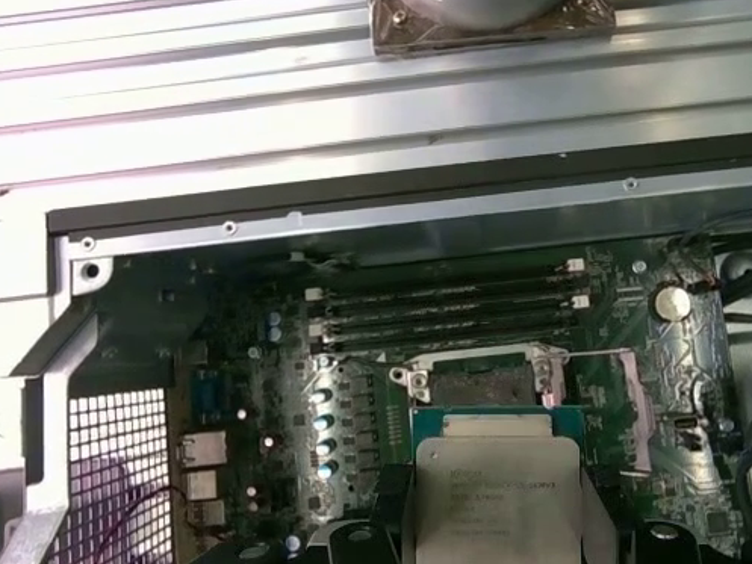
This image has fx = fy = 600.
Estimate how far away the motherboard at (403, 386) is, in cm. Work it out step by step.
Actual size ~ 30.7 cm
Opposite edges: (188, 380), (734, 397)
Size in pixels = sqrt((734 - 188)**2 + (397 - 380)**2) = 546 px
Depth = focal length * actual size / size in pixels = 600 * 30.7 / 546 = 33.7 cm
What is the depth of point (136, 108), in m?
0.388
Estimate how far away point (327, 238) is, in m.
0.215
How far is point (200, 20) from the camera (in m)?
0.397
